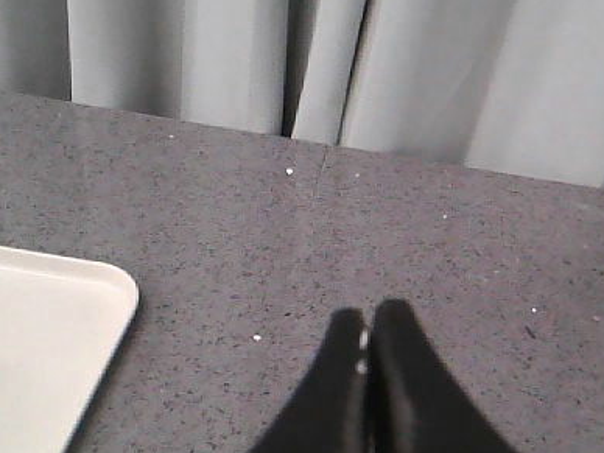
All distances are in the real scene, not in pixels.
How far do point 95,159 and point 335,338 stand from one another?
55.7cm

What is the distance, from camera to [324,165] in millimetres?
646

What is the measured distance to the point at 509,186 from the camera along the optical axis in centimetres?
64.7

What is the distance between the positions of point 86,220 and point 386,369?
504 mm

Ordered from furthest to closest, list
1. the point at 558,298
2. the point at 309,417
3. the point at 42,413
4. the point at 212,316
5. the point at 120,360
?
the point at 558,298 > the point at 212,316 > the point at 120,360 > the point at 42,413 > the point at 309,417

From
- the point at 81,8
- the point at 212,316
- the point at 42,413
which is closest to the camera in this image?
the point at 42,413

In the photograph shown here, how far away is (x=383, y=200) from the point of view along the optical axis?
2.021ft

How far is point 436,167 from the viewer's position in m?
0.661

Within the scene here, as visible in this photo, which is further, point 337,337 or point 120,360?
point 120,360

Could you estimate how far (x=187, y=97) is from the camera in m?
0.692

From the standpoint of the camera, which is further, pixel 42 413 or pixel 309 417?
pixel 42 413

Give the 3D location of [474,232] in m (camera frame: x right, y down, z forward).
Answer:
(0.134, 0.005, 0.593)

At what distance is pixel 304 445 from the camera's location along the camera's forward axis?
0.078 m

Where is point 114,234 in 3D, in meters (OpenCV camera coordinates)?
(-0.132, 0.005, 0.559)

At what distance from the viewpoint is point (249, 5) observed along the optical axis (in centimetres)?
60.3

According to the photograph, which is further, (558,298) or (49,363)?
(558,298)

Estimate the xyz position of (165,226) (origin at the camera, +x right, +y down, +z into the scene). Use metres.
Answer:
(-0.098, -0.001, 0.569)

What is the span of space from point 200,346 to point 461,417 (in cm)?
41.4

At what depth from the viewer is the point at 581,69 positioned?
0.607m

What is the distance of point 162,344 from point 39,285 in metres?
0.092

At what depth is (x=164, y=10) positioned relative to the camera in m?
0.659

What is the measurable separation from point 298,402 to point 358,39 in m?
0.567

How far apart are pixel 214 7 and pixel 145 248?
0.209 metres
